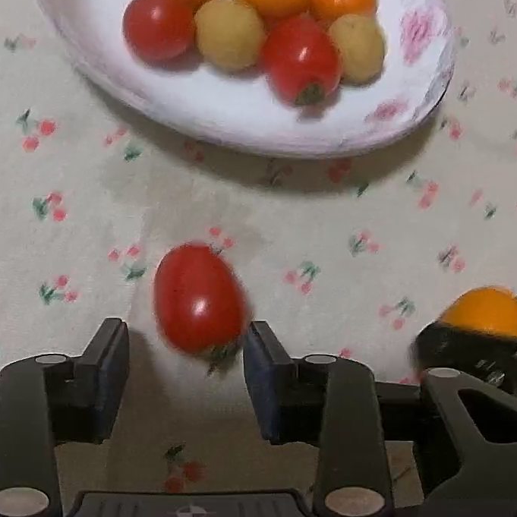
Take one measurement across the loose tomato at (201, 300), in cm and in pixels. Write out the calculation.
Actual span ~ 3.1 cm
Edge pixels: (175, 350), (224, 259)
Span in pixels = sqrt((224 - 175)**2 + (350 - 259)**2) = 103 px
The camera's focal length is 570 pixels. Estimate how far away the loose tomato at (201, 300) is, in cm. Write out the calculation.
Depth = focal length * actual span / span in pixels = 570 * 3.1 / 103 = 17.2 cm
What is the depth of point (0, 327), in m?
0.175
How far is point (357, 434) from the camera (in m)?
0.075
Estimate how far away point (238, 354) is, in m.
0.186
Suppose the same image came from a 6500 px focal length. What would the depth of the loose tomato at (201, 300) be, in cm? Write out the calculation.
Depth = focal length * actual span / span in pixels = 6500 * 3.1 / 103 = 195.6 cm
